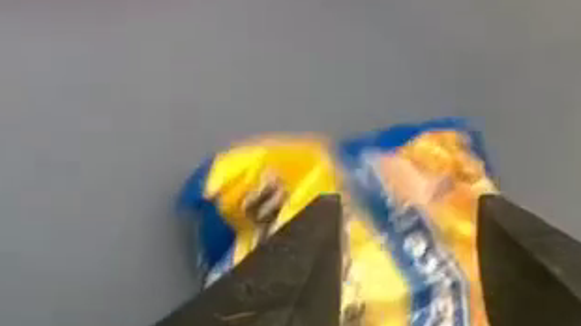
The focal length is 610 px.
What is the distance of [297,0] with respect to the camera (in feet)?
0.794

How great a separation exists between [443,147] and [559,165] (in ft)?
0.320

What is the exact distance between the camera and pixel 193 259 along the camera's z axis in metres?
0.186

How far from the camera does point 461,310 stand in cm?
17.0

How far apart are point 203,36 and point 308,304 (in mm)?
161

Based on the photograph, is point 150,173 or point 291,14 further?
point 291,14

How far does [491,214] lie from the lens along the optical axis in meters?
0.096

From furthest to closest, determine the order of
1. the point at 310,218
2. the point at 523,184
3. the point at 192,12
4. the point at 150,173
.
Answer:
the point at 523,184 → the point at 192,12 → the point at 150,173 → the point at 310,218

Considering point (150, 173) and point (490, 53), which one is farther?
point (490, 53)

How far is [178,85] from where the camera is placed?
20.7cm

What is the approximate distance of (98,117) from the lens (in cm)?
19.3

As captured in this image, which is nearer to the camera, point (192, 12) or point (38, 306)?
point (38, 306)

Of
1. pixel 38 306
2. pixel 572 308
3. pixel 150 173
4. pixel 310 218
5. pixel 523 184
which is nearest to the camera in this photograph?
pixel 572 308

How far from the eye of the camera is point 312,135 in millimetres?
218

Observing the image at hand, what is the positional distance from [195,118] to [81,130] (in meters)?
0.035

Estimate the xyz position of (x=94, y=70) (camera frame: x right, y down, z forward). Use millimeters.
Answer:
(-62, -30, 198)

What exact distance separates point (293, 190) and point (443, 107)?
4.03 inches

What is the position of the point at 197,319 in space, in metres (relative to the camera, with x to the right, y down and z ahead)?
(-0.009, 0.016, 0.066)

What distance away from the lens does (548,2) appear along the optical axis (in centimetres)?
30.9

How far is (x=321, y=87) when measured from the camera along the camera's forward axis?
0.229 m

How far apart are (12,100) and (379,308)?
12.1 centimetres

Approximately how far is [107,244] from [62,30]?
0.072m

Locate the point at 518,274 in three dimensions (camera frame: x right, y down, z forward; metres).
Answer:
(0.032, 0.016, 0.084)
